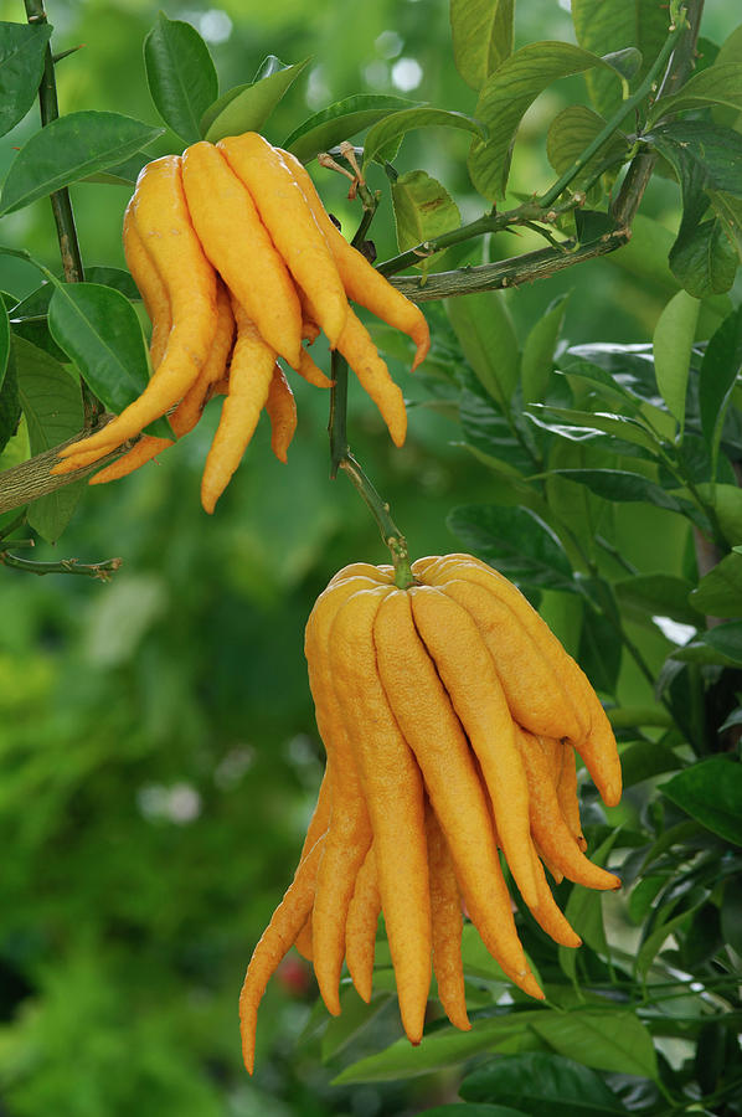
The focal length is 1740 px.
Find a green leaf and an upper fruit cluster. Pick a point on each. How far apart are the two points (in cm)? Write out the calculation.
Green leaf: pixel (47, 427), depth ≈ 68.1 cm
Upper fruit cluster: pixel (243, 303), depth ≈ 53.9 cm
Offset in the image plane ≈ 9.1 cm
Depth offset = 68.1 - 53.9 = 14.2 cm
Straight-line distance = sqrt(offset in the image plane^2 + depth offset^2) = sqrt(9.1^2 + 14.2^2) = 16.9 cm
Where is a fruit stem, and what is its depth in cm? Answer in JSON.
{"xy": [381, 520], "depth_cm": 59.6}
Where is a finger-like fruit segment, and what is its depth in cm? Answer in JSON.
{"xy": [386, 802], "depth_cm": 57.0}
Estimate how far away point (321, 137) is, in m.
0.61
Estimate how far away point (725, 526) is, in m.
0.78
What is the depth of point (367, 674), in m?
0.57
